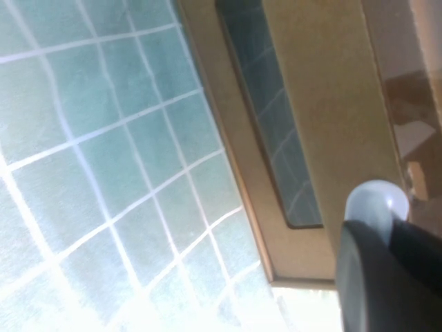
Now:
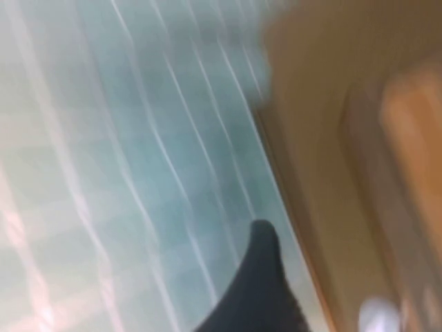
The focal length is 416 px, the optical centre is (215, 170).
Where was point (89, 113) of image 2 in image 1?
out of view
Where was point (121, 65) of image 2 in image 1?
out of view
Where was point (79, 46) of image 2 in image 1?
out of view
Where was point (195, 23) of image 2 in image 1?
out of view
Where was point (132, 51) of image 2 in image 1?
out of view
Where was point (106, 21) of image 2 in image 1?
out of view
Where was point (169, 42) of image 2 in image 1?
out of view
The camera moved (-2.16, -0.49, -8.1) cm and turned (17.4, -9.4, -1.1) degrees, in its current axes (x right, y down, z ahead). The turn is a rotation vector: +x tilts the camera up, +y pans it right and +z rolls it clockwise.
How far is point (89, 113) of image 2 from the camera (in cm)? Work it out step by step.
Same point in image 1: out of view, so can't triangulate
Estimated depth ~ 28.1 cm
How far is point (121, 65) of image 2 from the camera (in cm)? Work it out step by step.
Same point in image 1: out of view, so can't triangulate
Estimated depth ~ 31.3 cm
